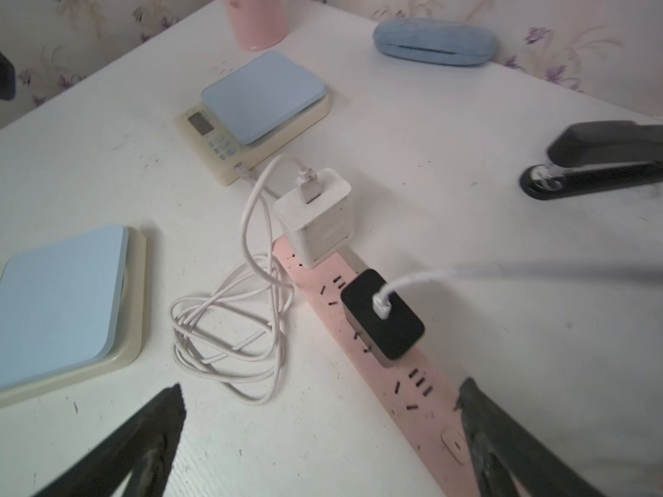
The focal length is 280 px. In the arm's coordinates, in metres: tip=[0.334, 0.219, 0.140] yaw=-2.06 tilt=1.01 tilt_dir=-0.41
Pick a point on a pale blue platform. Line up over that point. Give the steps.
Pale blue platform: at (47, 330)
Where the gripper would land: (340, 417)
Error right in the picture ≈ -0.246 m
Error up in the picture ≈ 0.057 m
Picture right, in the arm's axes = (cos(yaw), sin(yaw)) = (cos(-2.06), sin(-2.06)) = (-0.470, -0.883)
Picture up, in the arm's axes = (-sin(yaw), cos(yaw)) = (0.883, -0.470)
Move = error right · picture right + error up · picture up = -0.246 · (-0.470, -0.883) + 0.057 · (0.883, -0.470) = (0.166, 0.190) m
New position = tip + move = (0.334, 0.219) + (0.166, 0.190) = (0.500, 0.409) m
Length of the move = √(0.166² + 0.190²) = 0.252 m
Lined up before the move (within 0.02 m)? 0.252 ≥ 0.02, so no
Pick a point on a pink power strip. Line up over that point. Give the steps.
Pink power strip: at (417, 397)
Where the gripper would land: (340, 417)
Error right in the picture ≈ 0.053 m
Error up in the picture ≈ 0.009 m
Picture right, in the arm's axes = (cos(yaw), sin(yaw)) = (cos(-2.06), sin(-2.06)) = (-0.470, -0.883)
Picture up, in the arm's axes = (-sin(yaw), cos(yaw)) = (0.883, -0.470)
Move = error right · picture right + error up · picture up = 0.053 · (-0.470, -0.883) + 0.009 · (0.883, -0.470) = (-0.017, -0.051) m
New position = tip + move = (0.334, 0.219) + (-0.017, -0.051) = (0.317, 0.168) m
Length of the move = √((-0.017)² + (-0.051)²) = 0.054 m
Lined up before the move (within 0.02 m)? 0.054 ≥ 0.02, so no
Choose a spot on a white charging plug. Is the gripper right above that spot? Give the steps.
White charging plug: at (318, 225)
Where the gripper would land: (340, 417)
Error right in the picture ≈ -0.008 m
Error up in the picture ≈ 0.110 m
Picture right, in the arm's axes = (cos(yaw), sin(yaw)) = (cos(-2.06), sin(-2.06)) = (-0.470, -0.883)
Picture up, in the arm's axes = (-sin(yaw), cos(yaw)) = (0.883, -0.470)
Move = error right · picture right + error up · picture up = -0.008 · (-0.470, -0.883) + 0.110 · (0.883, -0.470) = (0.101, -0.045) m
New position = tip + move = (0.334, 0.219) + (0.101, -0.045) = (0.435, 0.174) m
Length of the move = √(0.101² + (-0.045)²) = 0.111 m
Lined up (within 0.02 m)? 0.111 ≥ 0.02, so no
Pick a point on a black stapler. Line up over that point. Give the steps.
Black stapler: at (602, 154)
Where the gripper would land: (340, 417)
Error right in the picture ≈ 0.225 m
Error up in the picture ≈ 0.174 m
Picture right, in the arm's axes = (cos(yaw), sin(yaw)) = (cos(-2.06), sin(-2.06)) = (-0.470, -0.883)
Picture up, in the arm's axes = (-sin(yaw), cos(yaw)) = (0.883, -0.470)
Move = error right · picture right + error up · picture up = 0.225 · (-0.470, -0.883) + 0.174 · (0.883, -0.470) = (0.048, -0.280) m
New position = tip + move = (0.334, 0.219) + (0.048, -0.280) = (0.382, -0.061) m
Length of the move = √(0.048² + (-0.280)²) = 0.284 m
Lined up before the move (within 0.02 m)? 0.284 ≥ 0.02, so no
